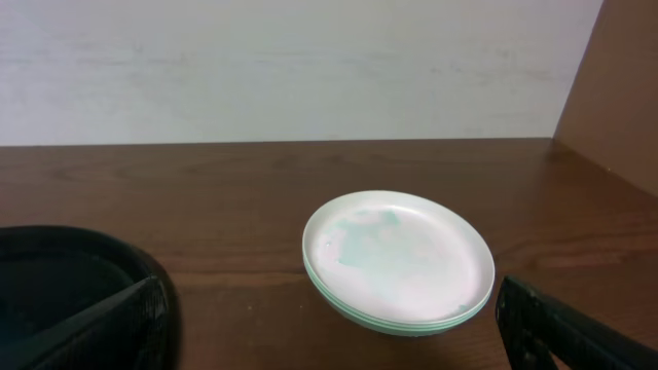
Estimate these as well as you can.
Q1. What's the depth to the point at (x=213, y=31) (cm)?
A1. 52.5 cm

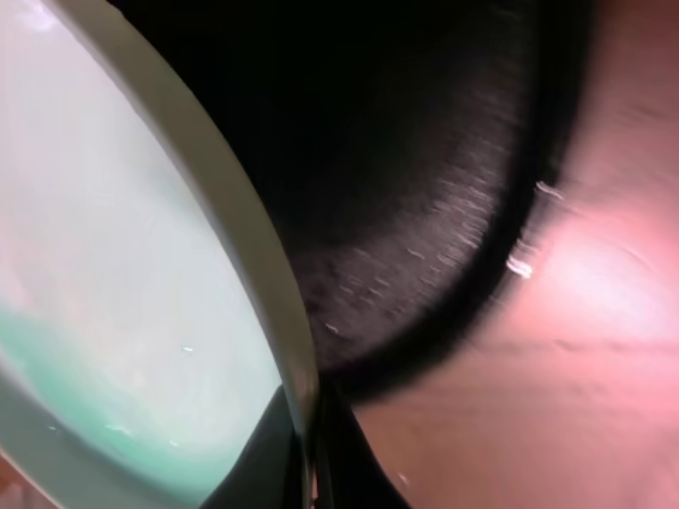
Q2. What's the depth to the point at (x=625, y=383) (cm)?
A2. 16.6 cm

